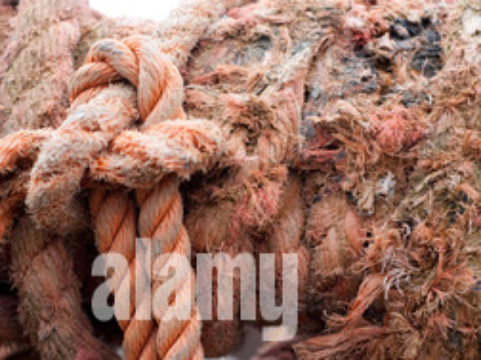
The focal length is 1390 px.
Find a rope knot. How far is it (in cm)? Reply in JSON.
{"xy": [119, 130], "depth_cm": 95.8}
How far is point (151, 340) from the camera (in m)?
0.97
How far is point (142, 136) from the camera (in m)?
0.95
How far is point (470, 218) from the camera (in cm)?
97.3
